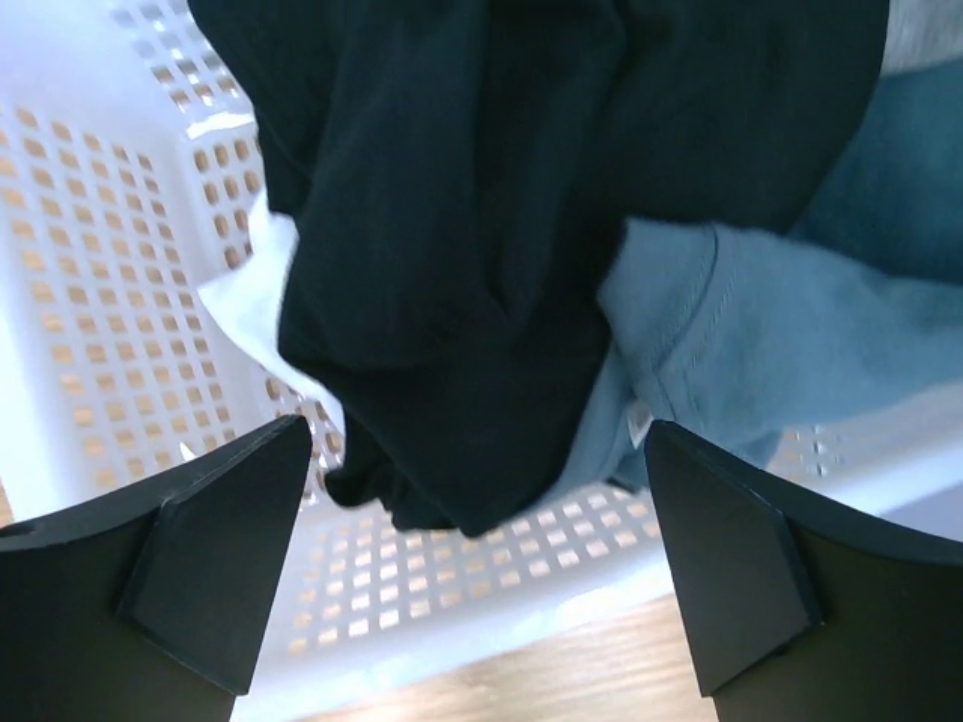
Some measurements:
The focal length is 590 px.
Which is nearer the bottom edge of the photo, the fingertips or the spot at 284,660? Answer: the spot at 284,660
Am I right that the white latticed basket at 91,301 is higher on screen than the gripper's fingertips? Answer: yes
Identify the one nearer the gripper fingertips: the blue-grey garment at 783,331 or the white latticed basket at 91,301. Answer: the blue-grey garment
